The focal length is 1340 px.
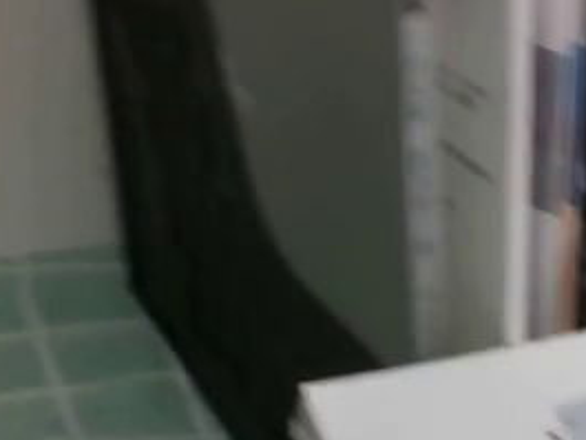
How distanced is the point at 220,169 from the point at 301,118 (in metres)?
0.07

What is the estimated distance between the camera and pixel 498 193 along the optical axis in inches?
12.38

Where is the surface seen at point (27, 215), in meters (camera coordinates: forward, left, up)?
(0.591, 0.115, 0.002)

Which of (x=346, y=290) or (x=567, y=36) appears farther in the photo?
(x=346, y=290)

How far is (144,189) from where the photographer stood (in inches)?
20.95

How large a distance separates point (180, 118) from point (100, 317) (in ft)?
0.46

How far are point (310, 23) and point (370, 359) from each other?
94mm

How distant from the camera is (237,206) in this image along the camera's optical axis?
43.4 centimetres

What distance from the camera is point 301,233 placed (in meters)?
0.40

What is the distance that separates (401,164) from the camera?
327 millimetres

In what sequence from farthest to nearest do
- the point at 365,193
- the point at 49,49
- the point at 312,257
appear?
1. the point at 49,49
2. the point at 312,257
3. the point at 365,193

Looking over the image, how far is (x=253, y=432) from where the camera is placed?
19.03 inches

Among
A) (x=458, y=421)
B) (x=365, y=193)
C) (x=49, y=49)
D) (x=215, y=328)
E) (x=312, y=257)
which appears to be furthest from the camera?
(x=49, y=49)

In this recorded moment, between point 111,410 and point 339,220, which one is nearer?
point 339,220

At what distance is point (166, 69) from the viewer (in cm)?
46.2

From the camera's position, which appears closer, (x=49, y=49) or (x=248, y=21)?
(x=248, y=21)

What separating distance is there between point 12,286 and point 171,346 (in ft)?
0.26

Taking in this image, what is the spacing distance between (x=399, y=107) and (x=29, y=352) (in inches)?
10.89

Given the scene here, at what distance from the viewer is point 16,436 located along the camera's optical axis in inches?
19.60

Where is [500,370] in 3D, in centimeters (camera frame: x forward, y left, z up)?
(32.9, -5.1, -3.7)

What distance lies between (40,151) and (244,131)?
19.1 cm

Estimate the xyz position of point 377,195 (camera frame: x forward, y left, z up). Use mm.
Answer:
(344, -21, 6)

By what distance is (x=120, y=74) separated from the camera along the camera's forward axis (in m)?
0.52
